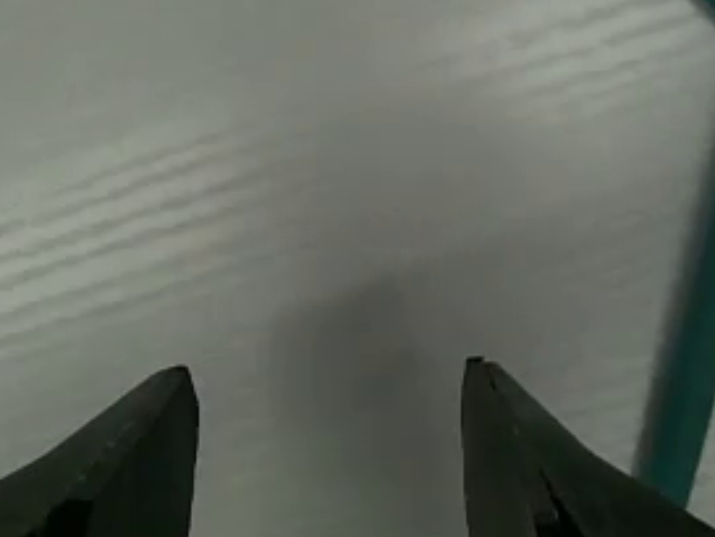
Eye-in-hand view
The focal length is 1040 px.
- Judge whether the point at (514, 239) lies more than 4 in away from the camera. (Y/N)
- Y.
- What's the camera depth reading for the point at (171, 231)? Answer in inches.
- 7.2 in.
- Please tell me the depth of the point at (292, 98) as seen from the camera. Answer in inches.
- 7.1 in.
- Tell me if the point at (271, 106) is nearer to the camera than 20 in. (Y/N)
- Y.
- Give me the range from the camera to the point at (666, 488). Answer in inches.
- 7.1 in.
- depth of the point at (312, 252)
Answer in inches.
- 7.2 in.
